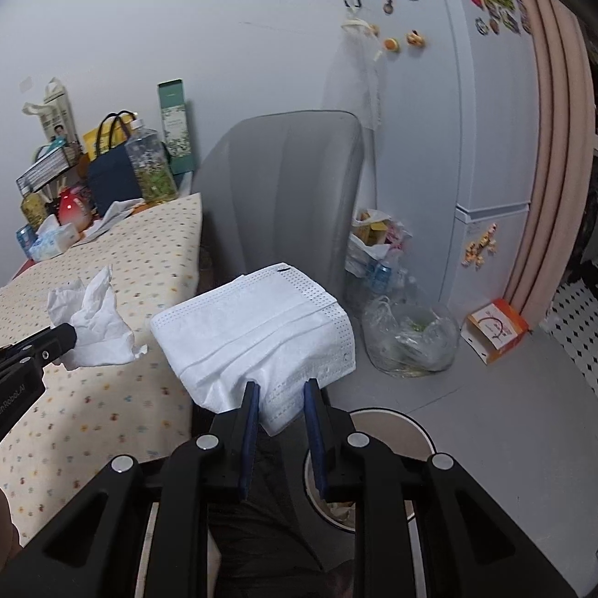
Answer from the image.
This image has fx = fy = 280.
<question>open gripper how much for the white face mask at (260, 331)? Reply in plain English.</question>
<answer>Best guess: 3.7 inches.</answer>
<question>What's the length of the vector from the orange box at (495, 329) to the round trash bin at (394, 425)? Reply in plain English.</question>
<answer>Estimated: 31.4 inches.</answer>
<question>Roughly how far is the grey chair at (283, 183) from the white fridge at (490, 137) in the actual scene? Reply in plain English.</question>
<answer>~25.2 inches</answer>
